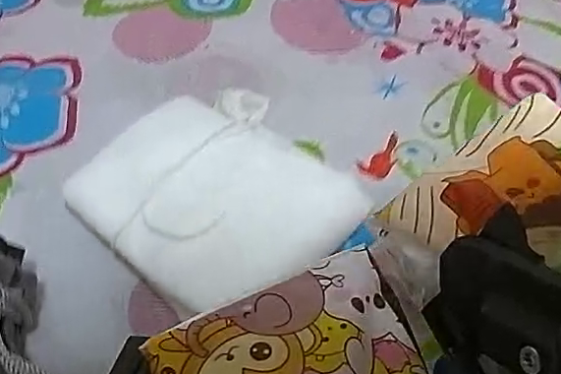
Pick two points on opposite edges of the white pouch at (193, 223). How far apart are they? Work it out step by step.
True size: about 6.8 cm
Opposite edges: (141, 279), (277, 135)
Size in pixels = sqrt((277 - 141)^2 + (279 - 135)^2) = 198 px
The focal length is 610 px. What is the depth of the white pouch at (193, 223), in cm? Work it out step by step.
Distance = focal length * true size / size in pixels = 610 * 6.8 / 198 = 20.9 cm
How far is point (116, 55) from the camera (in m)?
0.292
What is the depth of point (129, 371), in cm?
9.8
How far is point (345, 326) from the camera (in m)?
0.106
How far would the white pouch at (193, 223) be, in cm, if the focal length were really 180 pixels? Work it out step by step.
Distance = focal length * true size / size in pixels = 180 * 6.8 / 198 = 6.2 cm
